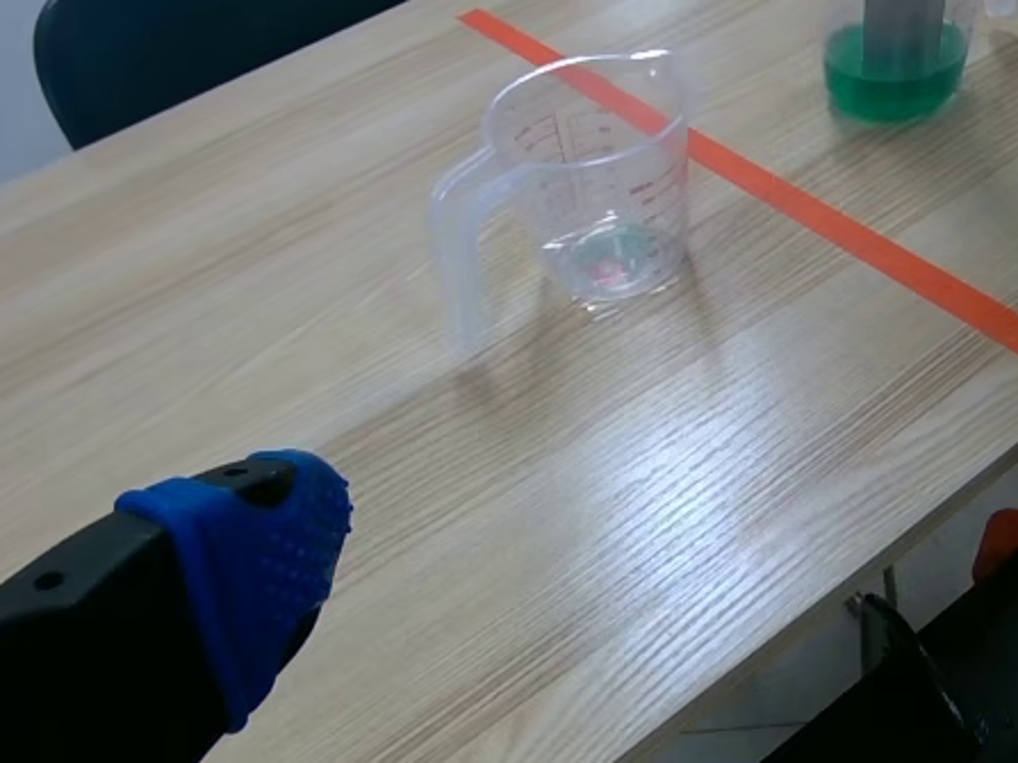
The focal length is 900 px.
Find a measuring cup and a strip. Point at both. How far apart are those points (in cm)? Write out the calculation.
Measuring cup: pixel (595, 185), depth ~ 37.4 cm
Strip: pixel (991, 317), depth ~ 39.0 cm
Difference in the image plane ~ 18.0 cm
Depth difference = 39.0 - 37.4 = 1.6 cm
Straight-line distance = sqrt(difference in the image plane**2 + depth difference**2) = sqrt(18.0**2 + 1.6**2) = 18.1 cm
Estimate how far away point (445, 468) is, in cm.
38.2
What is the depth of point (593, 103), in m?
0.42
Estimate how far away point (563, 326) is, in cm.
42.8
